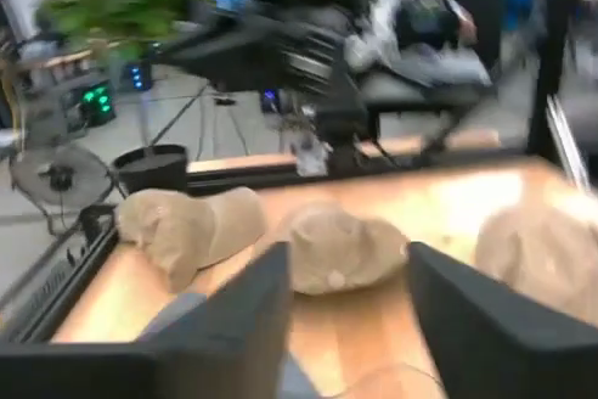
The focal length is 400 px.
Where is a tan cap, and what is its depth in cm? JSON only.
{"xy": [348, 248], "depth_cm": 39.0}
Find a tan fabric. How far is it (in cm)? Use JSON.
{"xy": [593, 271], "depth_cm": 42.0}
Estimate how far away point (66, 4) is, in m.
0.447
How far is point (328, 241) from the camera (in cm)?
39.2
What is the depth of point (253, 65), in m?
0.305
